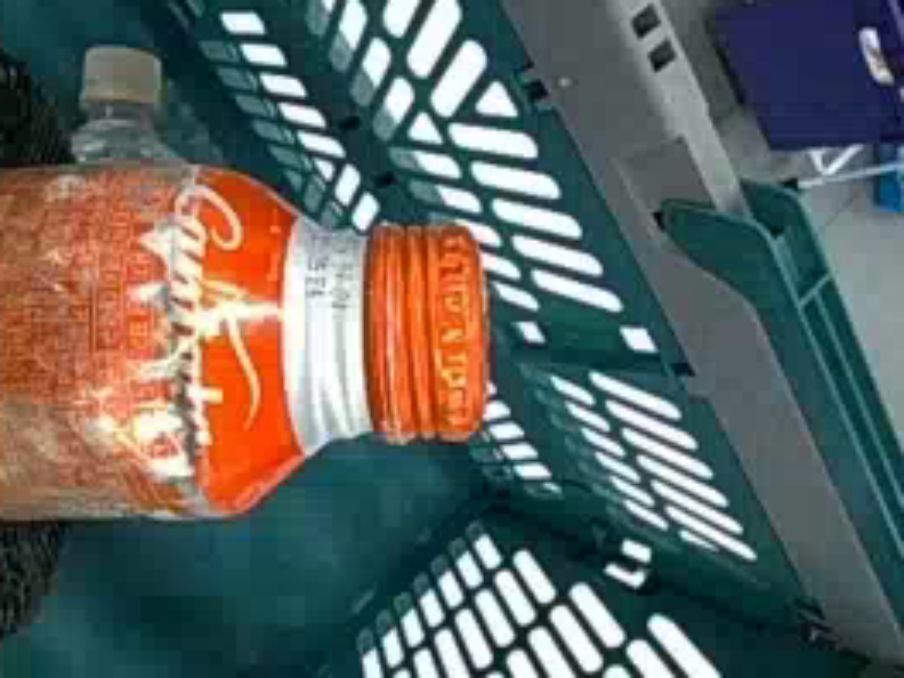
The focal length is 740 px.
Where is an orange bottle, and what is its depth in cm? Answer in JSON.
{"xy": [77, 340], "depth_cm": 12.2}
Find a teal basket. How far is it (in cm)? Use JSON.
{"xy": [642, 580], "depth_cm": 33.0}
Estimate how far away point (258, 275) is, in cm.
12.8
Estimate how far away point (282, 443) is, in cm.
13.4
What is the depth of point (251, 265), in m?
0.127
